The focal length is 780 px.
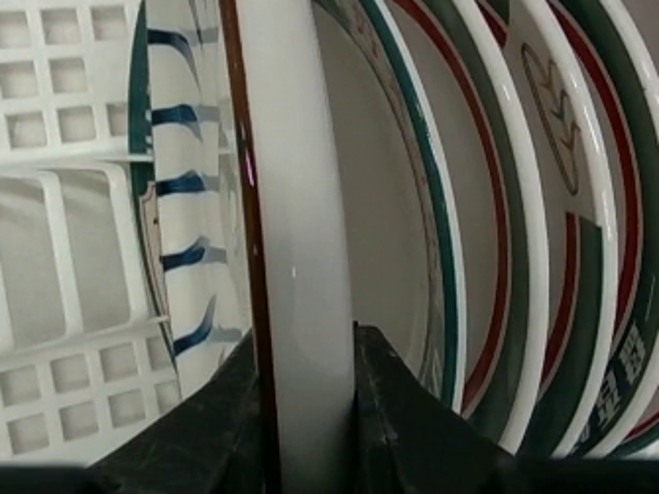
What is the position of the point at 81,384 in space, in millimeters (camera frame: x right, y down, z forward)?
(-101, 56, 314)

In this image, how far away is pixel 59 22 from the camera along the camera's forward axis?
1.000ft

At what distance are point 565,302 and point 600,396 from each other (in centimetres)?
3.9

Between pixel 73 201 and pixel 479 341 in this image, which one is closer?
pixel 479 341

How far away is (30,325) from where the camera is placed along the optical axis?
0.979 feet

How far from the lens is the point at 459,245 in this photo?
0.16m

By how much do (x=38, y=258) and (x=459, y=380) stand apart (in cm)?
19.6

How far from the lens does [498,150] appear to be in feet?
0.57

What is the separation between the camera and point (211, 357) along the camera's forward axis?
0.808ft

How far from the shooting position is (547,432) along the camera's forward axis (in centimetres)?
19.4

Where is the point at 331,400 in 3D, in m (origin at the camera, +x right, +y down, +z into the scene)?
(0.000, 0.020, 0.101)

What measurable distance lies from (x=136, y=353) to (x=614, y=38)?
223mm

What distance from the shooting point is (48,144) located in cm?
30.4

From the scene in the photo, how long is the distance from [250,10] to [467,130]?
8.4 cm

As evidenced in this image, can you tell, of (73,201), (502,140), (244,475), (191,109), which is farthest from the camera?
(73,201)

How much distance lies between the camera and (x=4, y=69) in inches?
11.70

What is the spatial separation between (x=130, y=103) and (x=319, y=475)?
0.23m

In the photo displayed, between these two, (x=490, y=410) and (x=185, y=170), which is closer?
(x=490, y=410)

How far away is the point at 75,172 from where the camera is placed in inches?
12.11

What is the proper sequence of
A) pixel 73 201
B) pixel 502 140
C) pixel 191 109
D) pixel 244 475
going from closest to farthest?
pixel 244 475 → pixel 502 140 → pixel 191 109 → pixel 73 201

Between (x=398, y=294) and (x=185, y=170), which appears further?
(x=185, y=170)

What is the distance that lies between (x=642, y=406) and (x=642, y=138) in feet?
0.23

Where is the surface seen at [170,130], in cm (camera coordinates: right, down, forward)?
(-5.2, -3.8, 25.1)
